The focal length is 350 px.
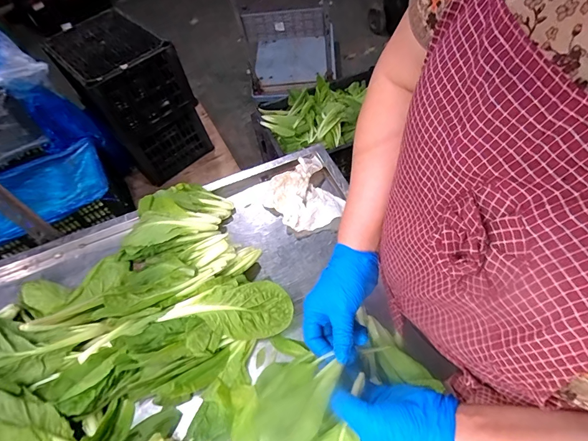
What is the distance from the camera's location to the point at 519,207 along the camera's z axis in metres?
0.217

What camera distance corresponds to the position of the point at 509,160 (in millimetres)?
213

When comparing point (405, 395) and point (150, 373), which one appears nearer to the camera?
point (405, 395)

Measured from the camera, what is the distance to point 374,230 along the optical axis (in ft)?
1.342

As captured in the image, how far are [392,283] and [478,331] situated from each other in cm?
13.8

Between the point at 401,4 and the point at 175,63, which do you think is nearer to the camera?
the point at 175,63

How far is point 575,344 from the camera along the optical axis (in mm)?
188

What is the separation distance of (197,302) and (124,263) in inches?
7.80

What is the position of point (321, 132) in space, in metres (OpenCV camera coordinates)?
(0.082, -0.261, 1.044)

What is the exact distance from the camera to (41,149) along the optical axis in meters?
1.248

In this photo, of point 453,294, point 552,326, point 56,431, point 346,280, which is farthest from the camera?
point 56,431

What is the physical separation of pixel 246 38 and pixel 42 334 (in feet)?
4.496

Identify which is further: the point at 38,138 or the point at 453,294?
the point at 38,138

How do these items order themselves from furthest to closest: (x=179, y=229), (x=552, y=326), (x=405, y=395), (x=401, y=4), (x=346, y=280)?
(x=401, y=4) → (x=179, y=229) → (x=346, y=280) → (x=405, y=395) → (x=552, y=326)

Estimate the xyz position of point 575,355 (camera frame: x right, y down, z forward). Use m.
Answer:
(0.158, 0.076, 0.190)

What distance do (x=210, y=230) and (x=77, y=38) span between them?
0.974m

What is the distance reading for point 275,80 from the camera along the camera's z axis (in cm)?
179.7

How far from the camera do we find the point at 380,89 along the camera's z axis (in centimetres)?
40.7

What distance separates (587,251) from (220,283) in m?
0.426

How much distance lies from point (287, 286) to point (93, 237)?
356mm

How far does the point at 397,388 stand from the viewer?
0.377 metres

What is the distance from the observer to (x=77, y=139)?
4.209ft

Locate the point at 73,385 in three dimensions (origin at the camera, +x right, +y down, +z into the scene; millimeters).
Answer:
(-289, 216, 483)
